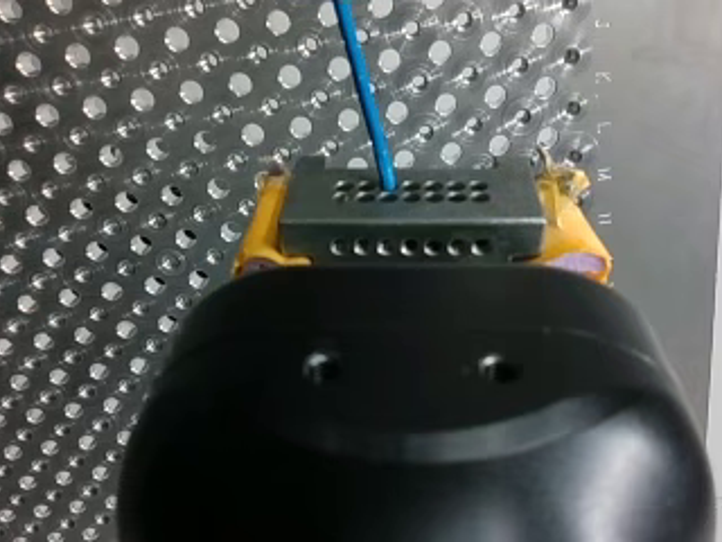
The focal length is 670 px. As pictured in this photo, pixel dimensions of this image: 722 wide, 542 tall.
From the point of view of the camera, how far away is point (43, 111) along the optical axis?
0.282m

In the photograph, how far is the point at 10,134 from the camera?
0.286 meters

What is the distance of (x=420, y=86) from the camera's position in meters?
0.273

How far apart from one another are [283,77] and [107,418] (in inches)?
7.64

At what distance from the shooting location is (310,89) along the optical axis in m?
0.275

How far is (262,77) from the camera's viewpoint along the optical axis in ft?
0.897

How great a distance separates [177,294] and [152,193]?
0.049 m

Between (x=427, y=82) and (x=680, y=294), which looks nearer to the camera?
(x=427, y=82)

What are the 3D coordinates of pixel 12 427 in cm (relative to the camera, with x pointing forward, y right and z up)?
(35.0, -17.6, -7.9)

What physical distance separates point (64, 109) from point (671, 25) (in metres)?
0.243

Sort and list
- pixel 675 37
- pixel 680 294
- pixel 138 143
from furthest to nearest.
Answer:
pixel 680 294 > pixel 138 143 > pixel 675 37

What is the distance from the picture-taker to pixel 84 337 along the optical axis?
326 millimetres

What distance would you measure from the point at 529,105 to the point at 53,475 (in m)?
0.302

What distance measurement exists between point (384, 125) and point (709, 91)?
132 mm

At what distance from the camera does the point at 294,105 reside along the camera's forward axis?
0.277 metres

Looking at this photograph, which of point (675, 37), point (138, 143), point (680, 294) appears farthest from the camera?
point (680, 294)

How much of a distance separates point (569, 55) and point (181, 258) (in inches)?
7.33

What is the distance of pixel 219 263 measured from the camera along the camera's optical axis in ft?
1.011

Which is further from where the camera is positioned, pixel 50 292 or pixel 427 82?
pixel 50 292

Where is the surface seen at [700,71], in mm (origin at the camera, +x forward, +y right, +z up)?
(267, 136, 80)

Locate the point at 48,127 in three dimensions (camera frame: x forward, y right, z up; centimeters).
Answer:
(28.4, -12.8, 5.9)

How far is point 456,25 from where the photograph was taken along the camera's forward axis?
0.263 m
